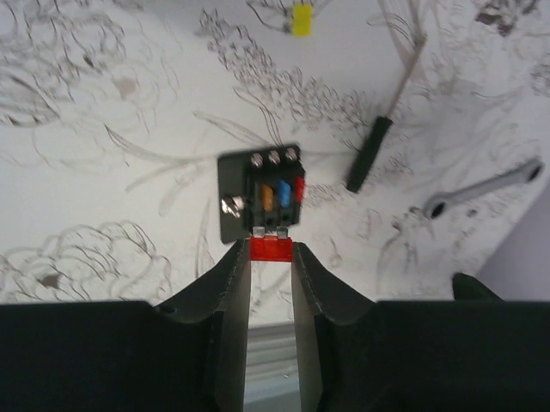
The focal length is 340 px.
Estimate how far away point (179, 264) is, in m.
0.294
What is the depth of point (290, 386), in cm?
51.8
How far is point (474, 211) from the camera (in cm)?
49.5
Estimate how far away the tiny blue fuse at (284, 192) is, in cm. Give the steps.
Physical size: about 2.2 cm
Endpoints: (284, 180), (284, 207)
Apparent size = 207 - 180 = 27 px
Depth = focal length * physical size / apparent size = 340 * 2.2 / 27 = 27.7 cm
